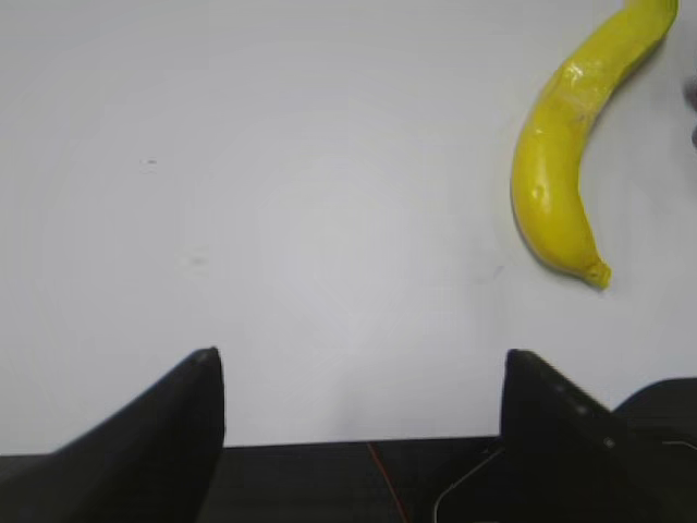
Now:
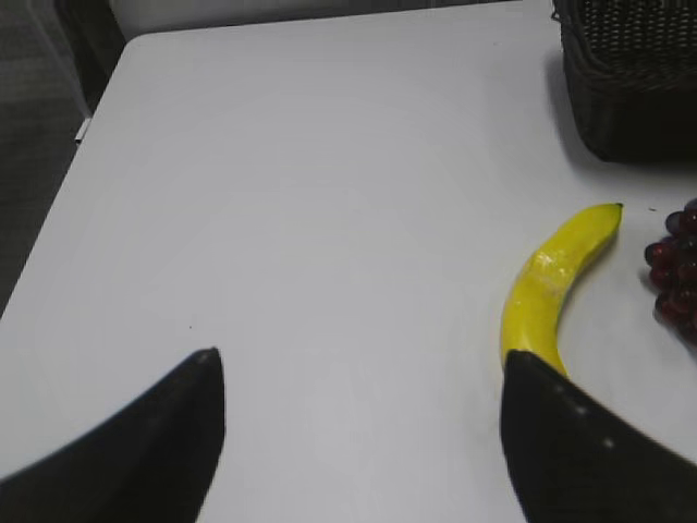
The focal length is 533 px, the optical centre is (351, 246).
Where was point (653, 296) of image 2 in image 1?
[695, 117]
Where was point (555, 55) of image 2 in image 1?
out of view
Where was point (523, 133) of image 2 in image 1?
out of view
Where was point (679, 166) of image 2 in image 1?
out of view
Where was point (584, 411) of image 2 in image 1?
on the gripper
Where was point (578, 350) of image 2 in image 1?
[600, 183]
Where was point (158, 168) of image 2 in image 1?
out of view
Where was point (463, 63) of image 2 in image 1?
out of view
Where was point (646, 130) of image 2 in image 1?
out of view
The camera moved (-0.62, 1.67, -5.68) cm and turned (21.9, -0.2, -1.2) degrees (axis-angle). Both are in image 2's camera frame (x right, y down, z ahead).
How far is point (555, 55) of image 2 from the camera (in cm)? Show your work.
Same point in image 1: out of view, so can't triangulate
Depth by eye ~ 57.5 cm
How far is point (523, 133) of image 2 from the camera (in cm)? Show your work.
Same point in image 1: out of view, so can't triangulate
Depth by eye ~ 50.1 cm
